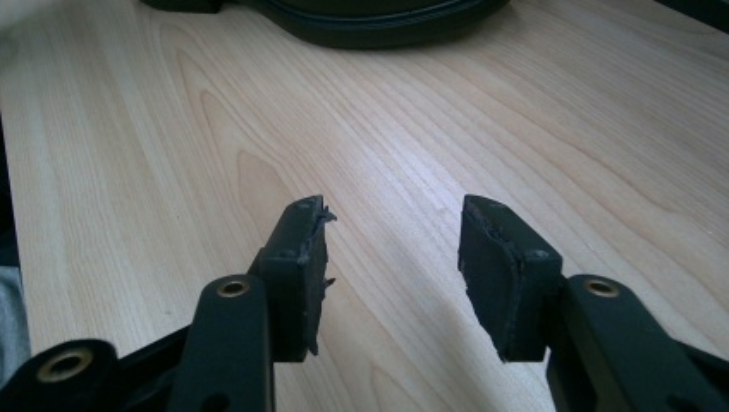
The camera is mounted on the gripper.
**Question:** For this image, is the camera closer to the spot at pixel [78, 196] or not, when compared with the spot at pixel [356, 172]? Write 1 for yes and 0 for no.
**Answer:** 0

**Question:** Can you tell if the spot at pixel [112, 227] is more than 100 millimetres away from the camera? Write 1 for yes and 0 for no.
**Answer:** 1

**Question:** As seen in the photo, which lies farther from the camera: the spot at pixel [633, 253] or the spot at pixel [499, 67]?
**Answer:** the spot at pixel [499, 67]

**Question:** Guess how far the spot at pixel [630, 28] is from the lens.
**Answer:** roughly 189 millimetres

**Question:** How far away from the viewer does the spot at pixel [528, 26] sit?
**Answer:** roughly 202 millimetres

